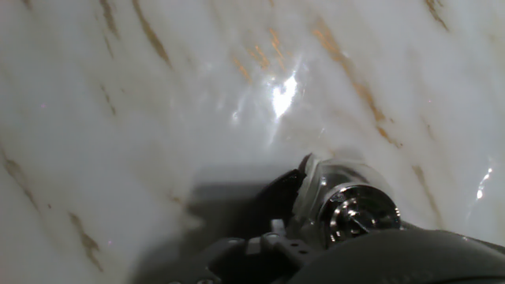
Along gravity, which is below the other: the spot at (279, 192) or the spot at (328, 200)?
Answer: the spot at (279, 192)
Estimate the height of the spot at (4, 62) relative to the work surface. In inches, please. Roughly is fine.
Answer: 0 in
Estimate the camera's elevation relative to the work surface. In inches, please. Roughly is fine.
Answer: 12 in
